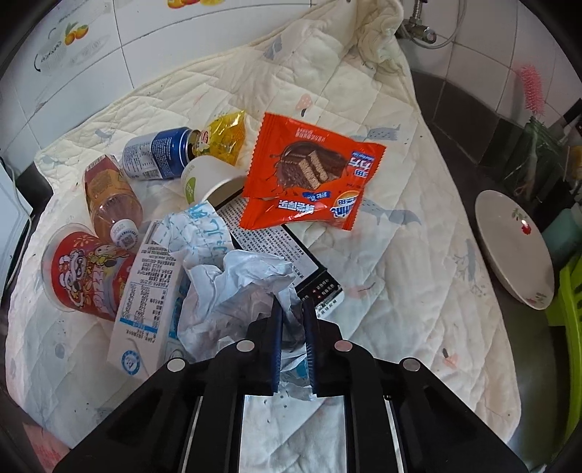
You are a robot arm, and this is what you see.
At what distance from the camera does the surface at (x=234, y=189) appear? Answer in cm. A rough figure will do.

about 16 cm

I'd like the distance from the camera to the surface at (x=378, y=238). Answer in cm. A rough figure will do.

about 20 cm

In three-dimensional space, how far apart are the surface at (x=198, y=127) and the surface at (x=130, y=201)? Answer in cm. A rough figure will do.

about 17 cm

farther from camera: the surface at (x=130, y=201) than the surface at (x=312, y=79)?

nope

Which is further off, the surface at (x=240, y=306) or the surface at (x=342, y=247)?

the surface at (x=342, y=247)

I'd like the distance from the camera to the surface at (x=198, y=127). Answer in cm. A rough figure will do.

about 29 cm

